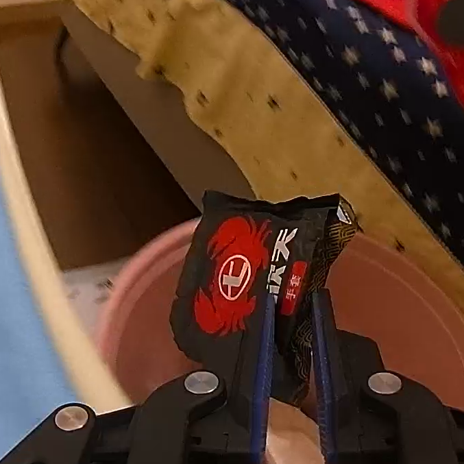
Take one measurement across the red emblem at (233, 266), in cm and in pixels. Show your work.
Real span: about 4.1 cm
Edges: (218, 334), (245, 217)
Span in the image = sqrt((245 - 218)^2 + (334 - 217)^2) = 120 px
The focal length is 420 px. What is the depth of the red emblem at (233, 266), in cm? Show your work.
Distance from the camera = focal length * real span / span in the image = 420 * 4.1 / 120 = 14.3 cm
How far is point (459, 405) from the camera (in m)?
0.25
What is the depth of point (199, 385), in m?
0.07
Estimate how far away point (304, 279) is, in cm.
12.5
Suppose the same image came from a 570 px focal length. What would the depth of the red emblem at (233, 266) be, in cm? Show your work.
Distance from the camera = focal length * real span / span in the image = 570 * 4.1 / 120 = 19.5 cm
